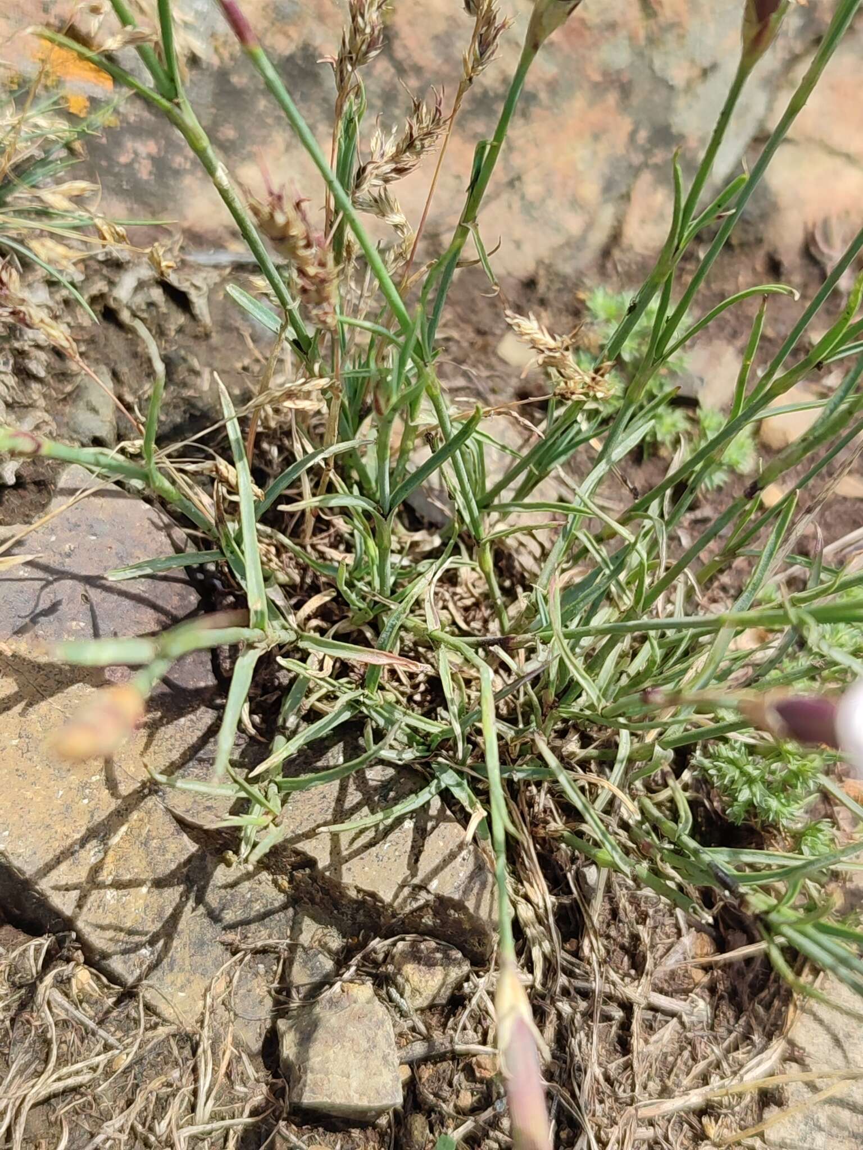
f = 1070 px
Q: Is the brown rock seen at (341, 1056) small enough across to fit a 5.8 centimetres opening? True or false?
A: true
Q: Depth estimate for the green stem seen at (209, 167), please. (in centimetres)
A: Depth: 18.6 centimetres.
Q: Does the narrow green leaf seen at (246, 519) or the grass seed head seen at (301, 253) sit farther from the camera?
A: The narrow green leaf is further away.
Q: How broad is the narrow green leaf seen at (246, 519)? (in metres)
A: Just about 0.003 metres.
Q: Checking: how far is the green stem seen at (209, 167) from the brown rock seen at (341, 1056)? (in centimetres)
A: 19.0 centimetres
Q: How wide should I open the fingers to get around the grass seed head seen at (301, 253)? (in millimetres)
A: 7 millimetres wide.
